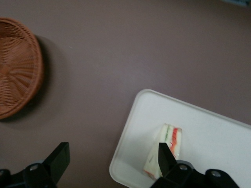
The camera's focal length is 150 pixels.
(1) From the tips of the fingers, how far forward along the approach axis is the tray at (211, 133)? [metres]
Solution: About 0.216 metres.
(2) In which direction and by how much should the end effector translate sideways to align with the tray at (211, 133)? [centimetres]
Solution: 23.3 centimetres to the right or so.
